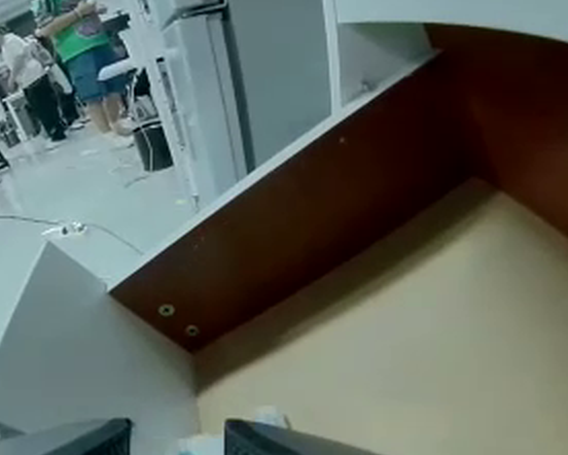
### Say the depth of the surface at (404, 130). (Unit: inches) Roughly is fine.
About 8 in.

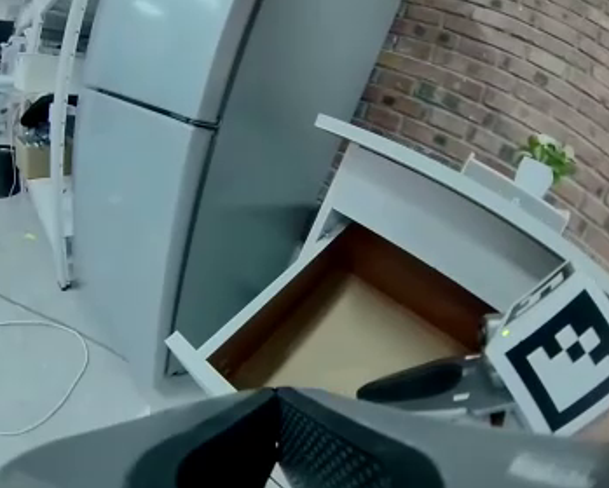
### Say the depth of the surface at (278, 366). (Unit: inches) Roughly is fine.
About 13 in.

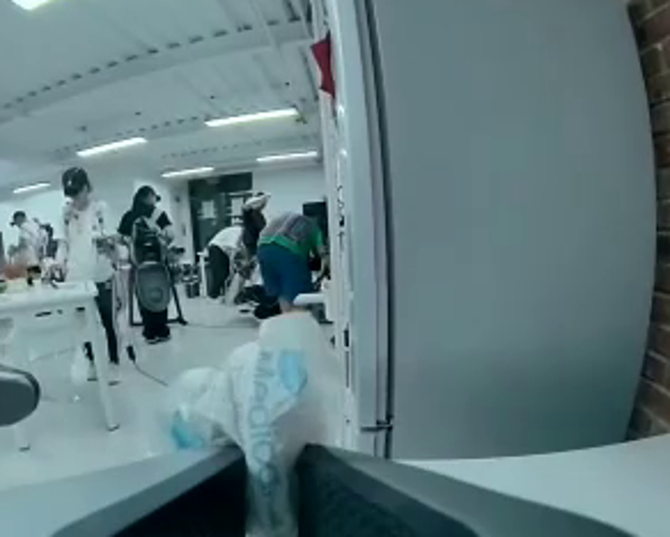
### Say the depth of the surface at (274, 327). (Unit: inches) Roughly is fine.
About 4 in.

